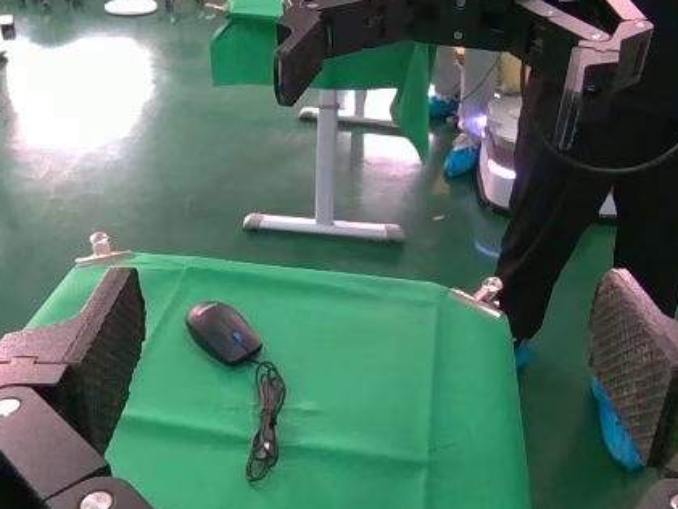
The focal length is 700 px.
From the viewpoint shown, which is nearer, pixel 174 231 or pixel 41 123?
pixel 174 231

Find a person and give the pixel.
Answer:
(673, 166)

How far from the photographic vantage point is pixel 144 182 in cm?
268.9

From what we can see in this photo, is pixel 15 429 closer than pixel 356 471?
Yes

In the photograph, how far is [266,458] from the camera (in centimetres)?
69.1

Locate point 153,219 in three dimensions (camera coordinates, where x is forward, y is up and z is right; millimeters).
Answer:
(2473, 122, -657)

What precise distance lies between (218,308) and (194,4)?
173.82 inches

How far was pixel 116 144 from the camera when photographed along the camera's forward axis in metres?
2.960

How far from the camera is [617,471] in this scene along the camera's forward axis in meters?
1.552

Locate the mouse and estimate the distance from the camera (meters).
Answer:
(224, 332), 0.813 meters

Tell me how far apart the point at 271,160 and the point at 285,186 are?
0.235m

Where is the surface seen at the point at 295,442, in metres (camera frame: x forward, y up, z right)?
(0.713, -0.191, -0.045)

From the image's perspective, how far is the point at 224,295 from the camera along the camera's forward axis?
0.906 meters

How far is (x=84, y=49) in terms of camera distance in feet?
12.844

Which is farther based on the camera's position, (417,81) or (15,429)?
(417,81)

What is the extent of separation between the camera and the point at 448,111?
3.247m

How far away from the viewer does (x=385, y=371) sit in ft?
2.652

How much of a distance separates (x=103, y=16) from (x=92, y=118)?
165.5 cm

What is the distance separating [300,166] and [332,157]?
67.2 centimetres
